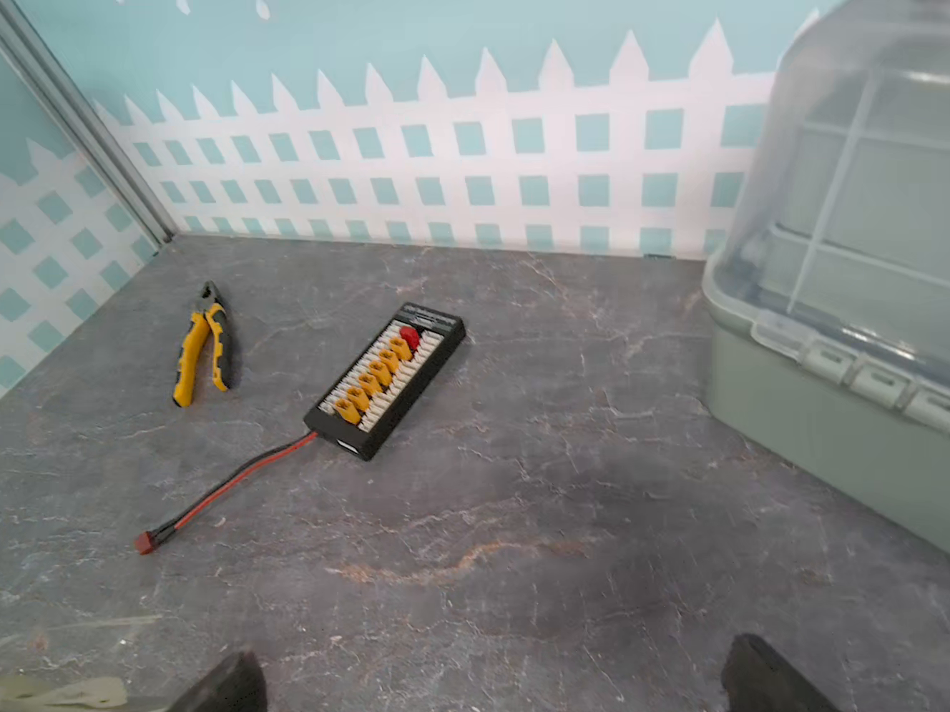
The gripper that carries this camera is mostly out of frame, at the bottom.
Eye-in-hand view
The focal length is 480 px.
From the tips of the fingers, how far forward along the approach axis is the black connector board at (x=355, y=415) in centimeters? A rough figure will do.
Answer:
around 28 centimeters
Looking at the image, how far left or right of the fingertips is the black connector board in centimeters? A rough figure will do.
Answer:
left 11 centimeters
